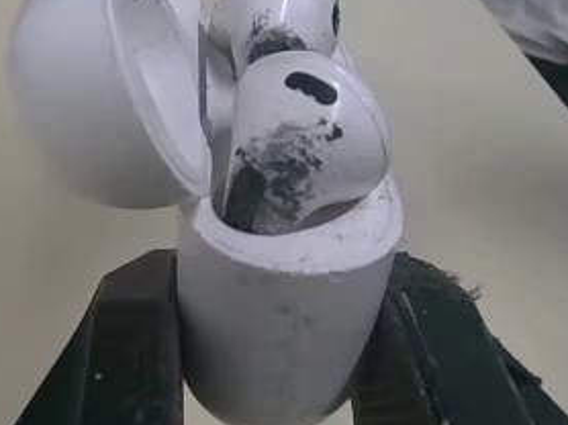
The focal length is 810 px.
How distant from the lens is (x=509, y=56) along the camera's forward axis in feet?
1.674

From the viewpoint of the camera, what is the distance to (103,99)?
0.203ft

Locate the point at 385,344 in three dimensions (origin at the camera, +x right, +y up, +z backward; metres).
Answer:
(0.009, -0.012, -0.076)

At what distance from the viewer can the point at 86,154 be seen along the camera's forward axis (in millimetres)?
65

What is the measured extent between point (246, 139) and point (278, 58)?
1.1 centimetres

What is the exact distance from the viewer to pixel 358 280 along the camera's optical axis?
0.230ft

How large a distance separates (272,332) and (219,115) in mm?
20

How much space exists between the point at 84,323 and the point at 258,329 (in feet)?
0.055

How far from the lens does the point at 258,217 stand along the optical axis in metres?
0.067

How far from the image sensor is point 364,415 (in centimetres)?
8.1

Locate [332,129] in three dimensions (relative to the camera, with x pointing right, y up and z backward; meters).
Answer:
(0.004, 0.007, -0.066)

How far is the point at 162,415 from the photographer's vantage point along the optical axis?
64 millimetres

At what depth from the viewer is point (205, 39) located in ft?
0.268
